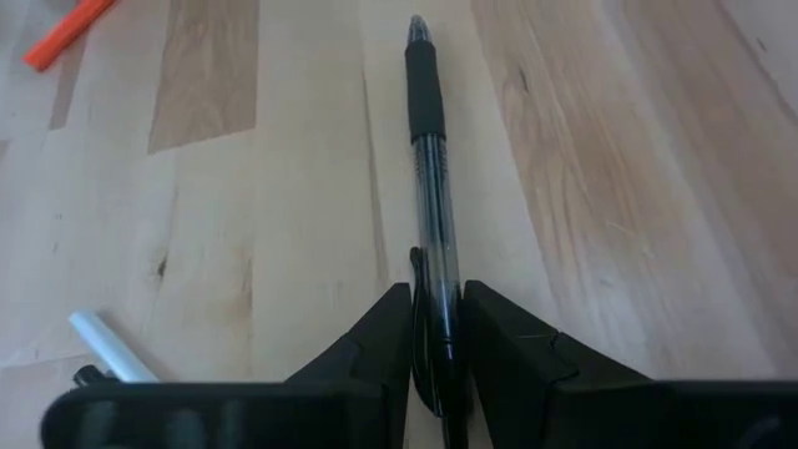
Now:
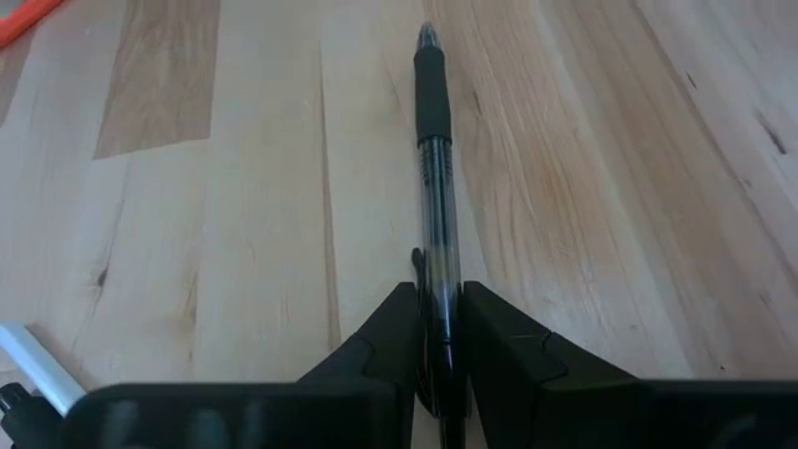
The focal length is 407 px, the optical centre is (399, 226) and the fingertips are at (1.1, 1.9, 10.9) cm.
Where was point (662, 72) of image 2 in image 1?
[728, 39]
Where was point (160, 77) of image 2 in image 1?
[205, 71]
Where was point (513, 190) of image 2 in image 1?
[565, 170]
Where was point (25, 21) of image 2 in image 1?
[80, 23]
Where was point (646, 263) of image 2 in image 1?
[713, 243]
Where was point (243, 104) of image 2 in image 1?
[287, 94]
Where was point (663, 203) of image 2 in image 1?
[732, 180]
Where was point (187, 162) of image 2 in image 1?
[235, 153]
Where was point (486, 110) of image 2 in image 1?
[534, 89]
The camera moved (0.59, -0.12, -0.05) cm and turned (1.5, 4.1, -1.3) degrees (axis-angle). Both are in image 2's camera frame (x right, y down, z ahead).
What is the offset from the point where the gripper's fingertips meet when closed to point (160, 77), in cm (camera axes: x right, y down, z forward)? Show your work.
In image 1: (205, 71)
Lens distortion: small
Corrected for the turn = (205, 71) rotated by (-1.5, -4.1, 1.3) degrees = (174, 73)
Shift in x = 174 - 160 = 14 px
Pixels from centre = 174 - 399 = -225 px
Depth = (focal length * move right - pixels from centre * move ahead) / shift = (407 * 0.59 - (-225) * (-0.05)) / 14 = (240.13 - 11.25) / 14 = 228.88 / 14 = 16.3 cm
Right of the camera: about -9.7 cm
Down from the camera: about -6.1 cm
Offset = (right, down, depth) - fingertips = (-9.7, -6.1, 16.3) - (1.1, 1.9, 10.9) = (-10.8, -8.0, 5.4) cm
Between the fingers? no
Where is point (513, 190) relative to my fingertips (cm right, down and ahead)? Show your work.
In image 1: (565, 170)
Lens distortion: small
Corrected for the turn = (565, 170) rotated by (-1.5, -4.1, 1.3) degrees = (533, 185)
Shift in x = 533 - 513 = 20 px
Pixels from centre = 533 - 399 = 134 px
Depth = (focal length * move right - pixels from centre * move ahead) / shift = (407 * 0.59 - 134 * (-0.05)) / 20 = (240.13 - (-6.7)) / 20 = 246.83 / 20 = 12.3 cm
Right of the camera = (x - centre x) * depth / focal length = (513 - 399) * 12.3 / 407 = 3.4 cm
Down from the camera = (y - centre y) * depth / focal length = (190 - 226) * 12.3 / 407 = -1.1 cm
Offset = (right, down, depth) - fingertips = (3.4, -1.1, 12.3) - (1.1, 1.9, 10.9) = (2.3, -3.0, 1.4) cm
Between the fingers? no
